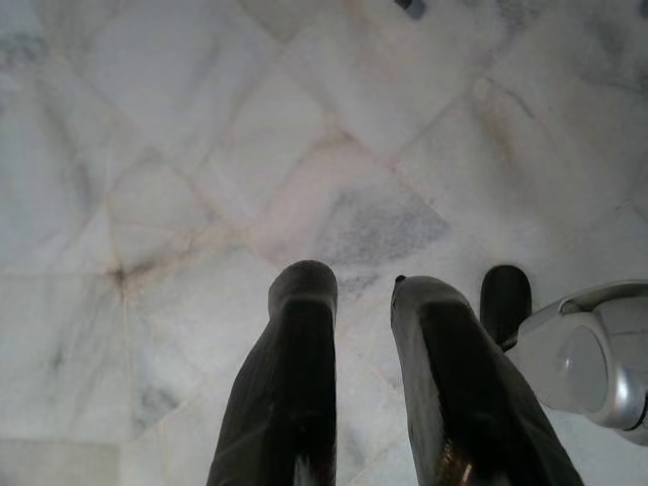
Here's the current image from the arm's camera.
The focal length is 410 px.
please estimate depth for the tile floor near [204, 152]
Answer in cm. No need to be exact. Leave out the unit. 73
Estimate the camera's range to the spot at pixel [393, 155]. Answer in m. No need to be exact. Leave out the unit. 0.66
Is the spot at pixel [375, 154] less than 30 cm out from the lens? No
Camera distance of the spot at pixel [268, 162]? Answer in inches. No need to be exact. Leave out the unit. 28
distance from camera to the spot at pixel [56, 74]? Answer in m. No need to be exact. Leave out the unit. 0.85
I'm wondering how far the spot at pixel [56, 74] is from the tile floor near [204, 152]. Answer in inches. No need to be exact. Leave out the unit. 16
